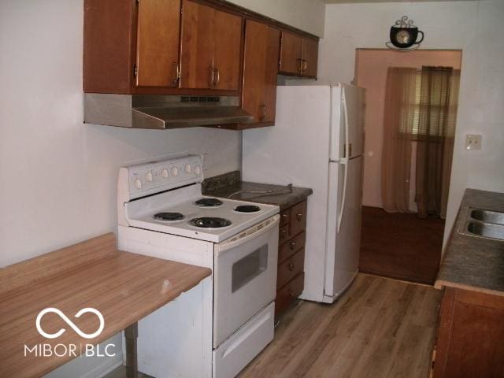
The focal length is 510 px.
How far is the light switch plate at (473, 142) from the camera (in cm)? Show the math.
Endpoints: (465, 141), (481, 141)
Real span ~ 13.0 cm
Span in pixels = 481 - 465 = 16 px
Depth = focal length * real span / span in pixels = 510 * 13.0 / 16 = 414.4 cm
